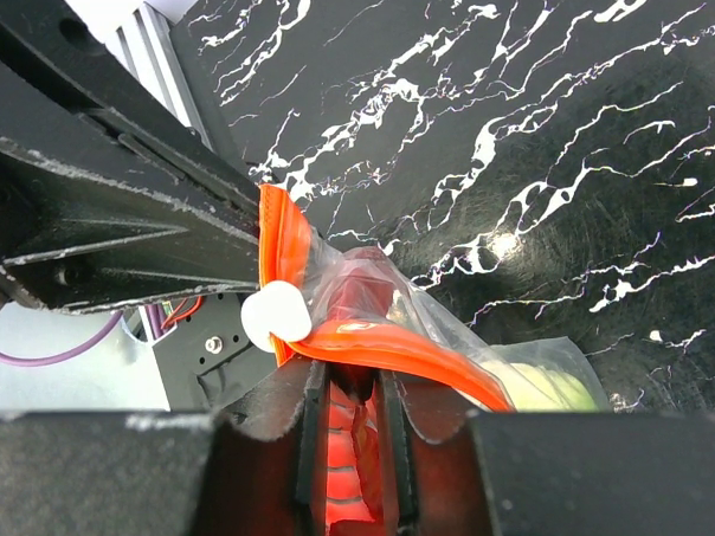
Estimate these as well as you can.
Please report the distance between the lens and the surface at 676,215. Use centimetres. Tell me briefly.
It's 26.3 cm away.
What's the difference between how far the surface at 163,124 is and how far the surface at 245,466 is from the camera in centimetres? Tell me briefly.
Depth difference is 7.0 cm.
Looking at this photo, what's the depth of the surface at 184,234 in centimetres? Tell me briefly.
Somewhere near 12.0 cm.
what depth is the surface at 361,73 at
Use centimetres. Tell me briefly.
37.3 cm from the camera.
